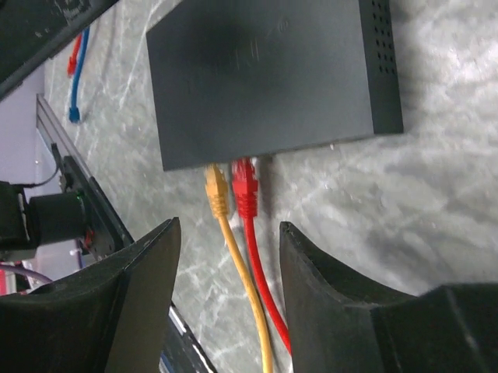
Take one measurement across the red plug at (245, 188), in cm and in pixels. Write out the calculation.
Actual span ≈ 1.4 cm
Opposite edges: (233, 188), (257, 188)
Apparent span = 257 − 233 = 24 px
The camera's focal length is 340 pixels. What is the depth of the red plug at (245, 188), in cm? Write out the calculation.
Distance = focal length × actual span ÷ apparent span = 340 × 1.4 ÷ 24 = 19.8 cm
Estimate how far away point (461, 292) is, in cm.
3.3
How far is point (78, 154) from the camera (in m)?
0.472
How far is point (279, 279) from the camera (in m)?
0.201
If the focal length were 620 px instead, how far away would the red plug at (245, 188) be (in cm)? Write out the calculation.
Distance = focal length × actual span ÷ apparent span = 620 × 1.4 ÷ 24 = 36.2 cm
